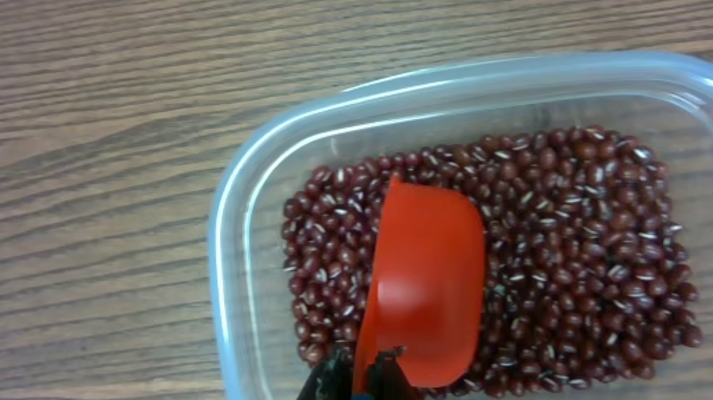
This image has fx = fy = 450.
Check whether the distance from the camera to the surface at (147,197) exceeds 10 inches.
No.
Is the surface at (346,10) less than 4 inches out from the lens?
No.
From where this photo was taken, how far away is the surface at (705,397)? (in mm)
174 millimetres.
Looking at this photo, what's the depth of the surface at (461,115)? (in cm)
14 centimetres.
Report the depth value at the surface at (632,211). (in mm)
149 millimetres.
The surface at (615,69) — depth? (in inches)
5 inches.
